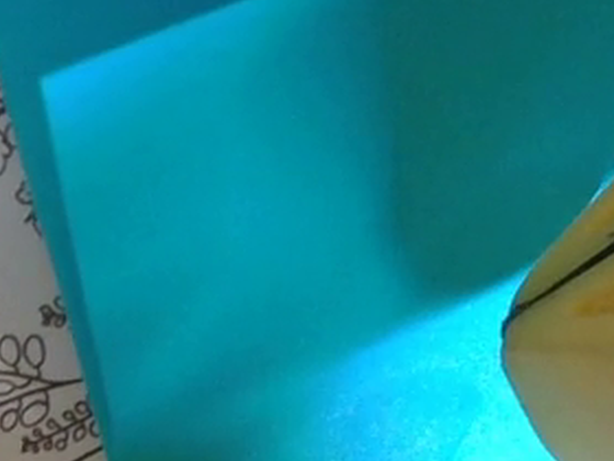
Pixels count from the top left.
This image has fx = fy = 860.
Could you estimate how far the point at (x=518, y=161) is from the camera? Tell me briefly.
About 0.096 meters.
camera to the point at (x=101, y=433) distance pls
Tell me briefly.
0.082 meters from the camera.
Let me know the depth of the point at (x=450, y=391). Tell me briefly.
I'd estimate 0.096 meters.
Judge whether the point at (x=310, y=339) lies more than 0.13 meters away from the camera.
no
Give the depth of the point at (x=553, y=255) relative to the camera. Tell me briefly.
Its depth is about 0.077 meters.
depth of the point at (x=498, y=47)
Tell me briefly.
Close to 0.093 meters.
